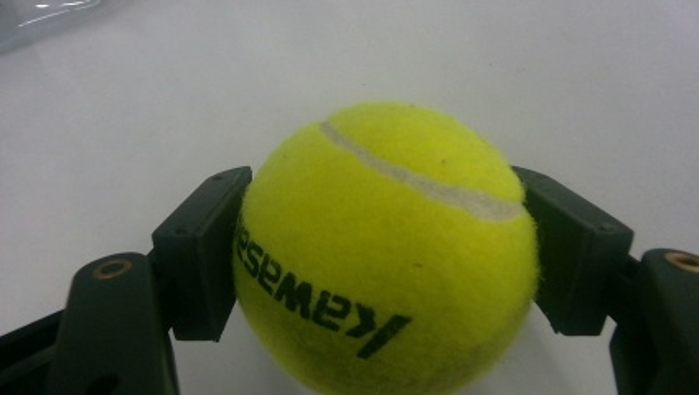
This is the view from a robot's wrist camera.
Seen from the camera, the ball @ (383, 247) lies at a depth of 65mm.
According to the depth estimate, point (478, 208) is 69mm from the camera.
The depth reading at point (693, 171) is 117mm.
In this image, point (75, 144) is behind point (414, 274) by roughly 75mm.
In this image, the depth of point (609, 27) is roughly 126mm.
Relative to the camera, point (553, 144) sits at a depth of 122mm.
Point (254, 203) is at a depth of 78mm.
